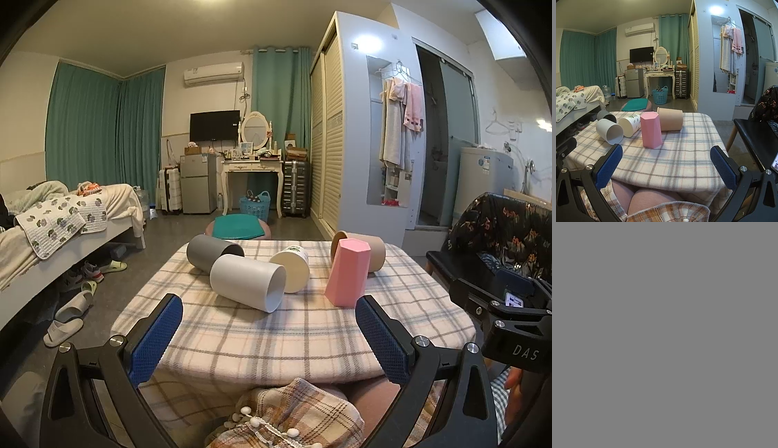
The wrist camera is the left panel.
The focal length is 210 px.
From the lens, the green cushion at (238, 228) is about 0.793 m away.
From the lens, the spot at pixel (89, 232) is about 0.961 m away.
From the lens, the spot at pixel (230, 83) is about 2.424 m away.
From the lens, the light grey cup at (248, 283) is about 0.278 m away.
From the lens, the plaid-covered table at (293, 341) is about 0.242 m away.
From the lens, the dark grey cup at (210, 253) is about 0.357 m away.
